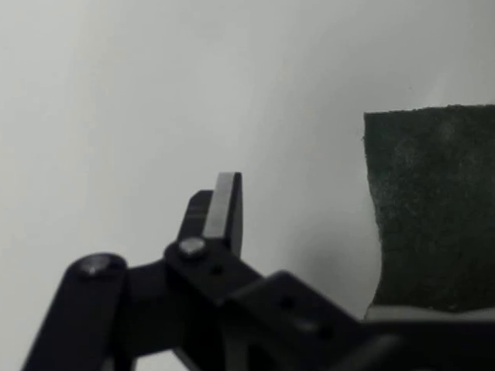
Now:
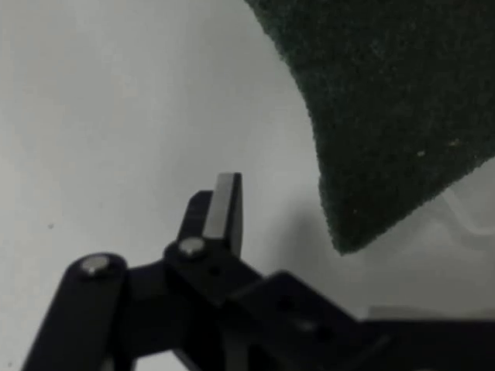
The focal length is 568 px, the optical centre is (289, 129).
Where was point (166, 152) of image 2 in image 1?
[287, 243]
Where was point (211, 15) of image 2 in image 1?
[344, 166]
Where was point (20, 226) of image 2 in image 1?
hidden
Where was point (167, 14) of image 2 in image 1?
[321, 161]
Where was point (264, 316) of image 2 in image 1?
on the gripper
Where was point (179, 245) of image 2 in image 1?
on the gripper
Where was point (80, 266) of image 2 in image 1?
on the gripper
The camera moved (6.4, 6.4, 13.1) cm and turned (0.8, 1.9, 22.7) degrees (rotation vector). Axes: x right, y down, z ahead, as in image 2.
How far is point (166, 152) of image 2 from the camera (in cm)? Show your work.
Match in image 1: (287, 243)
Lens distortion: small
Without the rotation = (287, 243) rotated by (-0.8, -1.9, -22.7) degrees = (314, 247)
Shift in x = 314 − 166 = 148 px
Pixels from centre = 314 − 289 = 25 px
Depth = (focal length × move right − pixels from centre × move ahead) ÷ shift = (568 × 6.4 − 25 × 13.1) ÷ 148 = (3635.2 − 327.5) ÷ 148 = 3307.7 ÷ 148 = 22.3 cm
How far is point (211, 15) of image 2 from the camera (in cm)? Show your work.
Match in image 1: (344, 166)
Lens distortion: small
Without the rotation = (344, 166) rotated by (-0.8, -1.9, -22.7) degrees = (337, 153)
Shift in y = 153 − 15 = 138 px
Pixels from centre = 153 − 129 = 24 px
Depth = (focal length × move down − pixels from centre × move ahead) ÷ shift = (568 × 6.4 − 24 × 13.1) ÷ 138 = (3635.2 − 314.4) ÷ 138 = 3320.8 ÷ 138 = 24.1 cm
